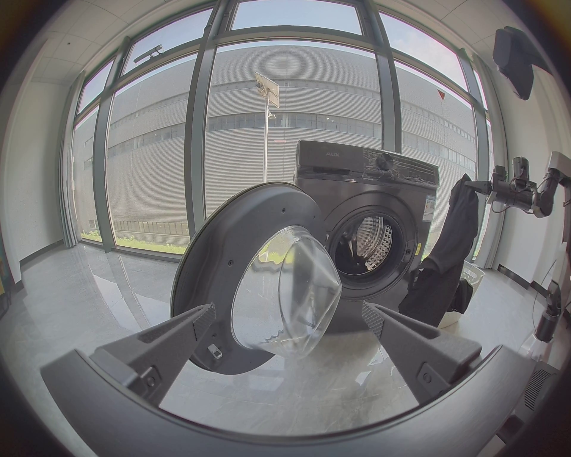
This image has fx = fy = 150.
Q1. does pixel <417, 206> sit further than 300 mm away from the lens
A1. Yes

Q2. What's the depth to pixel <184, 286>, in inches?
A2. ~6.6 in

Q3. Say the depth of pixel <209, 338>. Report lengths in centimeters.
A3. ~18.9 cm

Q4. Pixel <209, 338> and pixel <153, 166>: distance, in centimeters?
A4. ~150.7 cm

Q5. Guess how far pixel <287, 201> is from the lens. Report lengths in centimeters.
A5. ~27.8 cm

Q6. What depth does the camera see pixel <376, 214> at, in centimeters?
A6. ~50.2 cm

